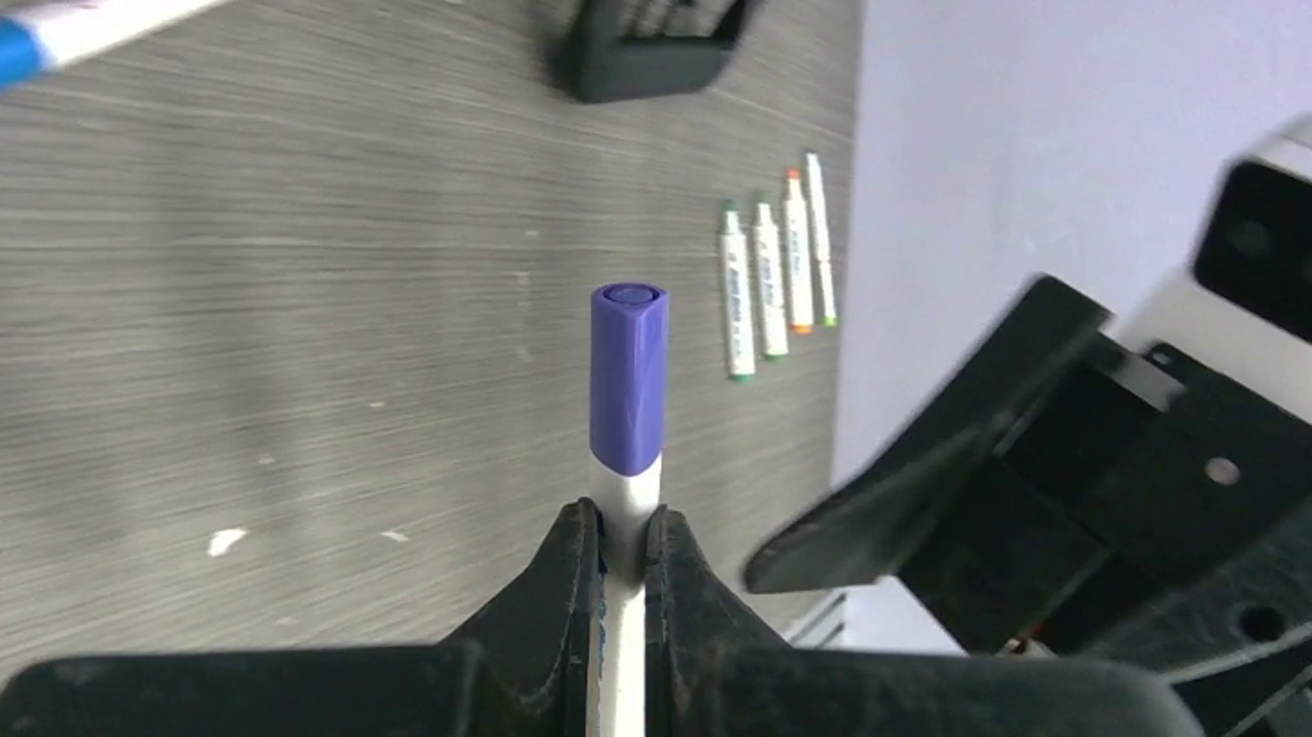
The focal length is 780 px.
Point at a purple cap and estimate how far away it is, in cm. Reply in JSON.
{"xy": [627, 371], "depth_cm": 12.4}
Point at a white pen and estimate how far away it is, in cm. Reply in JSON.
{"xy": [767, 233], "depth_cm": 49.4}
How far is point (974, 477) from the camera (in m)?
0.223
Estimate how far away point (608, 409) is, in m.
0.129
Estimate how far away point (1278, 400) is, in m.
0.191
